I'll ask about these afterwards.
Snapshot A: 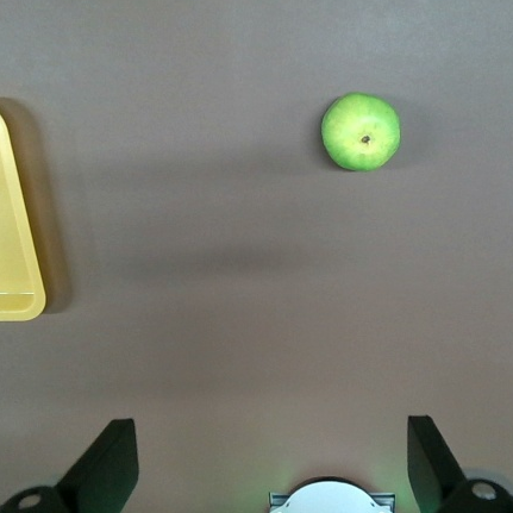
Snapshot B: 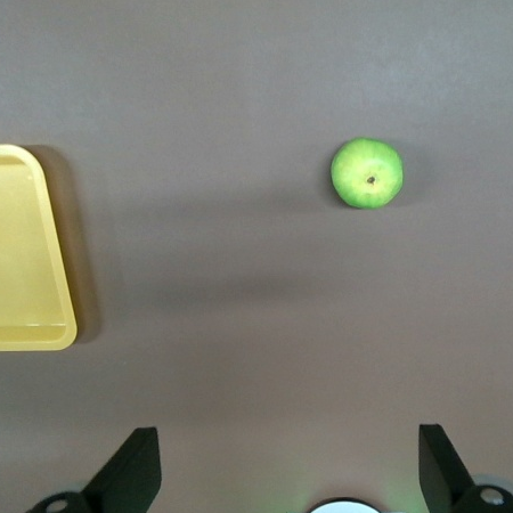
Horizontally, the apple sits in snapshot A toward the right.
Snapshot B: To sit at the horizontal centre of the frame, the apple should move left.
